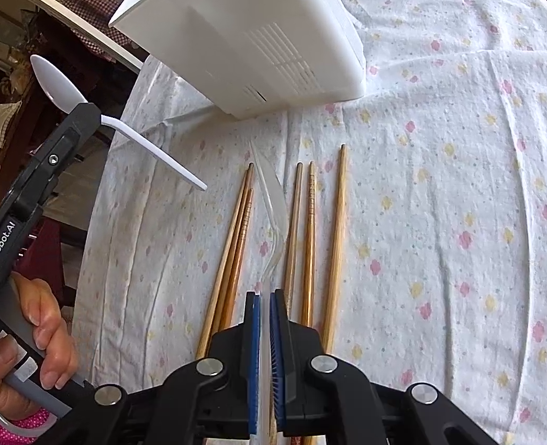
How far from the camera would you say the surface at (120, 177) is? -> The surface at (120, 177) sits about 39.9 cm away.
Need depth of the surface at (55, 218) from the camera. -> It's roughly 232.5 cm from the lens.
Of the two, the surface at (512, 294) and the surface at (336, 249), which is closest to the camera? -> The surface at (512, 294) is nearer the lens.
